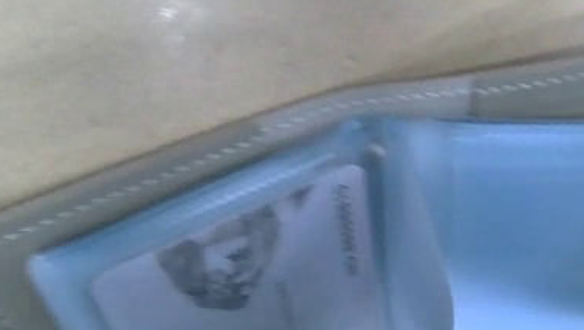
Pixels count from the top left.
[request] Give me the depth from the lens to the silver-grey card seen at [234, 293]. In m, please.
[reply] I'd estimate 0.135 metres.
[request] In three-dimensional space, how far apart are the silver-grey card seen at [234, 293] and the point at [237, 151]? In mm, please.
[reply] approx 29 millimetres
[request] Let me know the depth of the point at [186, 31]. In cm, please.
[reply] Somewhere near 11.6 centimetres.
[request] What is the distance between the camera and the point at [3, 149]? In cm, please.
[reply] Around 11.5 centimetres.
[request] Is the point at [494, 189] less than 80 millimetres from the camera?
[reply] No.
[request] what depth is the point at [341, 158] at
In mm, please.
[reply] Roughly 133 millimetres.
